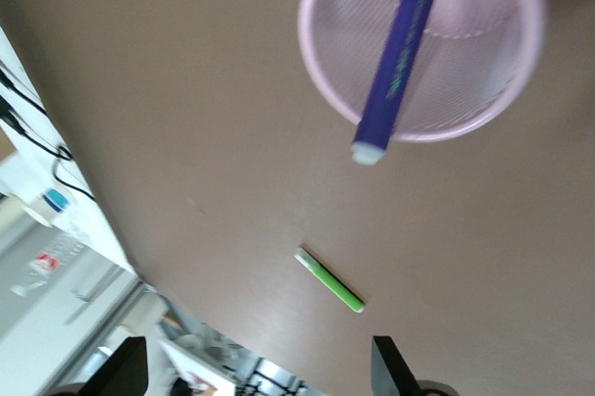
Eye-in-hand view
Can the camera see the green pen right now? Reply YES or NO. YES.
